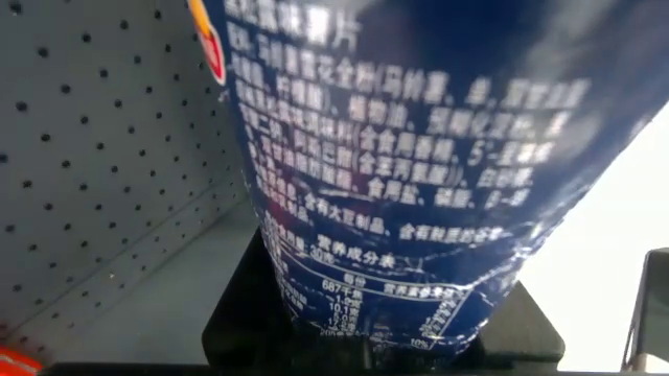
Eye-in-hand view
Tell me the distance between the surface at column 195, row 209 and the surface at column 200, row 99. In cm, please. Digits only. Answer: 12.4
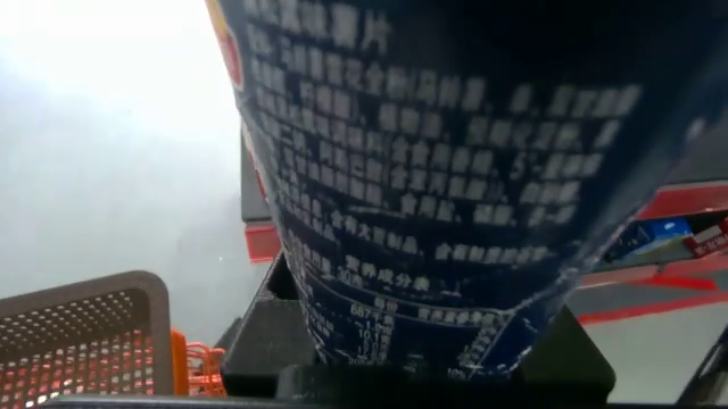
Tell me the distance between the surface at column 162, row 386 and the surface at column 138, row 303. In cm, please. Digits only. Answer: 9.0
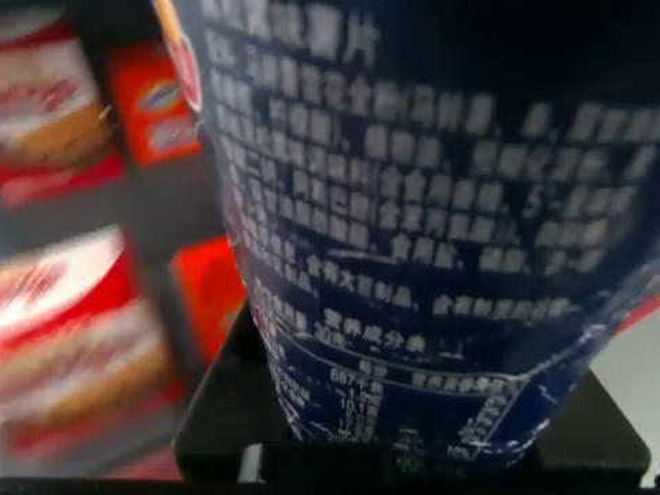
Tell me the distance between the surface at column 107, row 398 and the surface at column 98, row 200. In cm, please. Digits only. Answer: 20.7
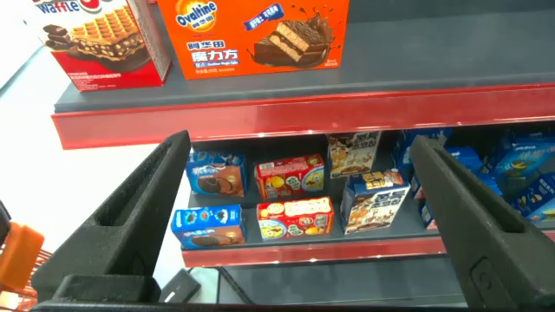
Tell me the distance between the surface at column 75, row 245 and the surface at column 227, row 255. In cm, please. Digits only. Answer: 53.8
